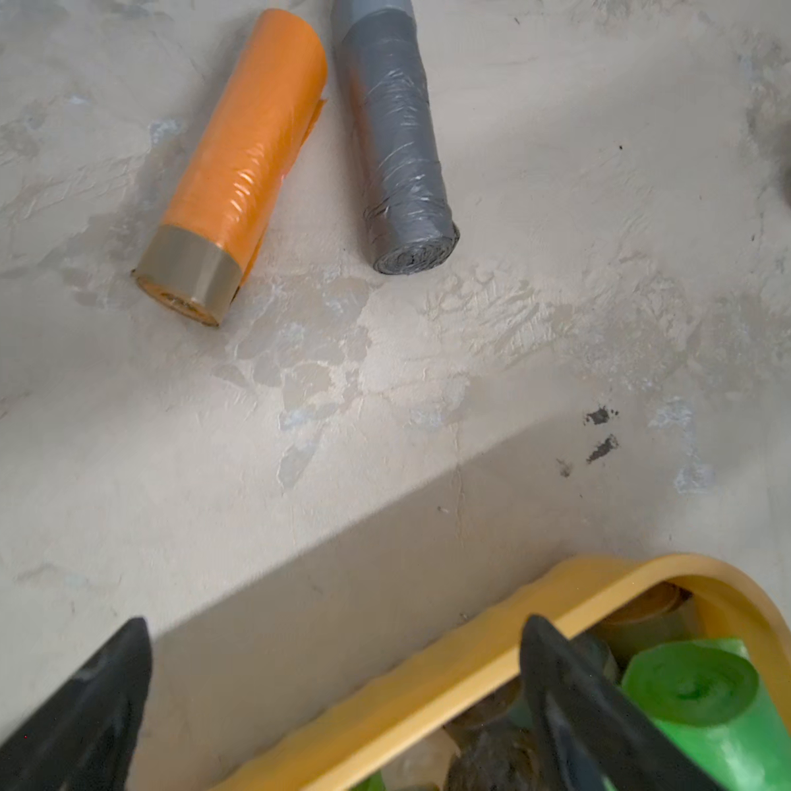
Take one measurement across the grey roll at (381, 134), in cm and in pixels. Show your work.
Actual size: about 4.0 cm
Edge pixels: (354, 140), (432, 125)
Apparent size = sqrt((432 - 354)^2 + (140 - 125)^2) = 79 px
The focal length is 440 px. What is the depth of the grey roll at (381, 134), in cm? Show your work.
Depth = focal length * actual size / apparent size = 440 * 4.0 / 79 = 22.3 cm
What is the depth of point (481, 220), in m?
0.266
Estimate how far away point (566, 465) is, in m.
0.255
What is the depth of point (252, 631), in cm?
22.1
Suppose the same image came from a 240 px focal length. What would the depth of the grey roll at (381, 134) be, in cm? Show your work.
Depth = focal length * actual size / apparent size = 240 * 4.0 / 79 = 12.2 cm
